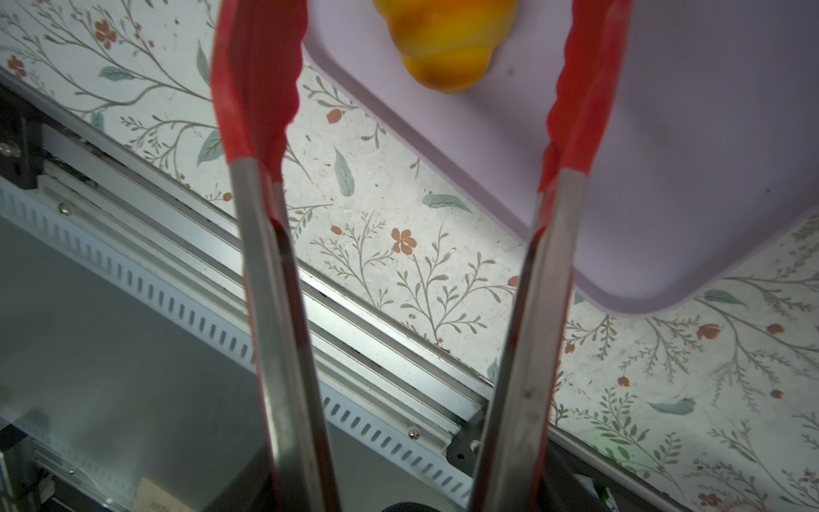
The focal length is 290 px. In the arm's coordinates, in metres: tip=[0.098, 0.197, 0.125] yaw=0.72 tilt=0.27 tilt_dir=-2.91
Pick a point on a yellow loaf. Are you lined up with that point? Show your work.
Yellow loaf: pixel (448, 34)
Going straight down, the gripper lands at: (442, 270)
Gap right in the picture ≈ 0.002 m
Gap up in the picture ≈ 0.118 m
Picture right, in the arm's axes = (cos(yaw), sin(yaw)) = (cos(0.72), sin(0.72)) = (0.752, 0.659)
Picture up, in the arm's axes = (-sin(yaw), cos(yaw)) = (-0.659, 0.752)
Move = gap right * picture right + gap up * picture up = 0.002 * (0.752, 0.659) + 0.118 * (-0.659, 0.752) = (-0.076, 0.090) m
Target = tip + move = (0.098, 0.197) + (-0.076, 0.090) = (0.022, 0.287) m
Distance to move = sqrt((-0.076)^2 + 0.090^2) = 0.118 m
Lined up (within 0.02 m)? 0.118 >= 0.02, so no
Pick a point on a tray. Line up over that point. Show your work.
Tray: pixel (704, 180)
Going straight down, the gripper lands at: (442, 270)
Gap right in the picture ≈ 0.133 m
Gap up in the picture ≈ 0.062 m
Picture right, in the arm's axes = (cos(yaw), sin(yaw)) = (cos(0.72), sin(0.72)) = (0.752, 0.659)
Picture up, in the arm's axes = (-sin(yaw), cos(yaw)) = (-0.659, 0.752)
Move = gap right * picture right + gap up * picture up = 0.133 * (0.752, 0.659) + 0.062 * (-0.659, 0.752) = (0.059, 0.134) m
Target = tip + move = (0.098, 0.197) + (0.059, 0.134) = (0.157, 0.331) m
Distance to move = sqrt(0.059^2 + 0.134^2) = 0.146 m
Lined up already (within 0.02 m)? 0.146 >= 0.02, so no
